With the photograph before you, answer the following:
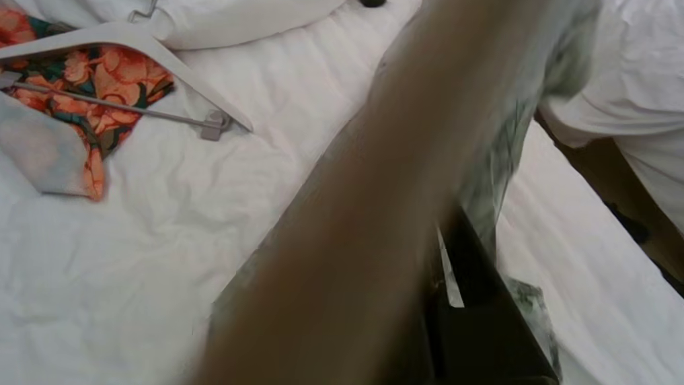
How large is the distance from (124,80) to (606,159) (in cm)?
141.6

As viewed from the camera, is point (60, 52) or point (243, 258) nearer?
point (243, 258)

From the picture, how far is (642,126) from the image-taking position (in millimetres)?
991

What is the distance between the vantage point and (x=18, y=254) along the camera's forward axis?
0.551 metres

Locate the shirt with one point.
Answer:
[570, 55]

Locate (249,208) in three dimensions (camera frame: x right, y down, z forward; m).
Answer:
(-0.132, 0.024, 0.621)

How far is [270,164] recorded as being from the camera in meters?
0.672

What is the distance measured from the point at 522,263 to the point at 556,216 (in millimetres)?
112

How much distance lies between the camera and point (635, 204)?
1318 mm

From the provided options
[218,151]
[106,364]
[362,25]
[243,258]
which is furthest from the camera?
[362,25]

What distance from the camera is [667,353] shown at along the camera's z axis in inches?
20.65

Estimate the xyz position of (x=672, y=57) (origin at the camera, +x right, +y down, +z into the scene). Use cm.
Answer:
(73.3, -30.0, 91.5)

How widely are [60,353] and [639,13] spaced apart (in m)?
1.264

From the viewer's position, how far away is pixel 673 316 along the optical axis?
1.836 ft

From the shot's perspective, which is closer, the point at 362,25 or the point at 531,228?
the point at 531,228

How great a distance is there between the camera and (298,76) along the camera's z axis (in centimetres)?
79.3

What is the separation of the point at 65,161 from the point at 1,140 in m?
0.096

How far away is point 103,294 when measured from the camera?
1.740ft
